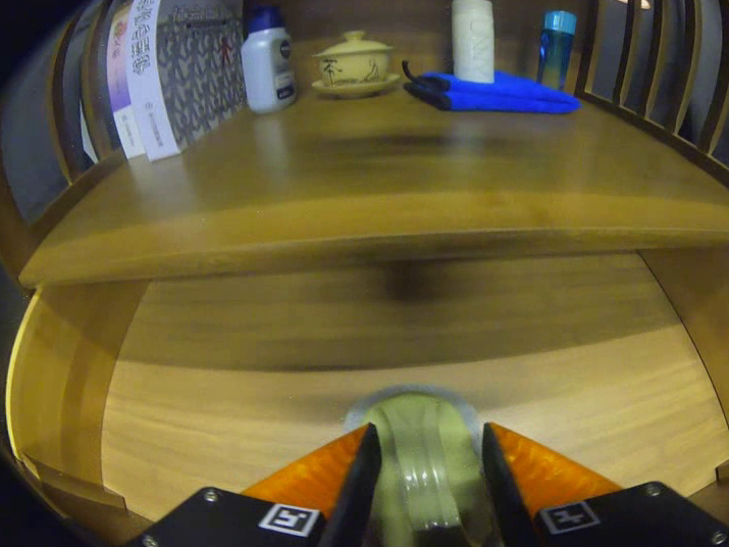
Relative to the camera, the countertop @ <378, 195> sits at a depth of 12.9 cm.
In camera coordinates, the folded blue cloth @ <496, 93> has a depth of 21.2 cm.
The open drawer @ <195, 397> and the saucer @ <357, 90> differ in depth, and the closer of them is the open drawer.
